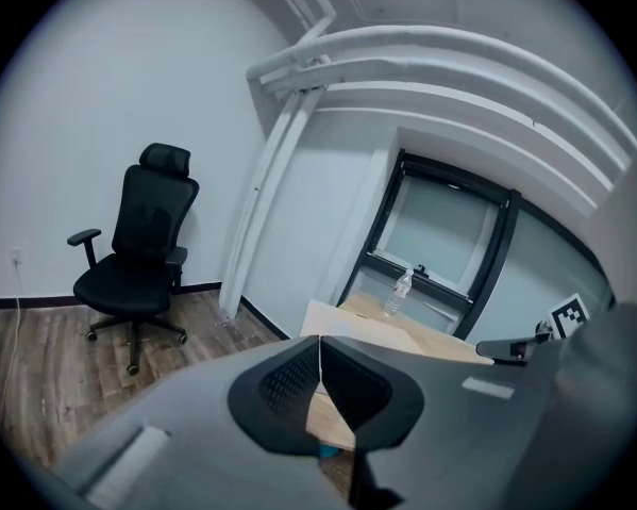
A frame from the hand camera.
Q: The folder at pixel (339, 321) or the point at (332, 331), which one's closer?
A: The point at (332, 331)
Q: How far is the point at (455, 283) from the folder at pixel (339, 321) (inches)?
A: Roughly 43.3 inches
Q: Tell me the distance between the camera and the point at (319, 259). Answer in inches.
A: Roughly 43.5 inches
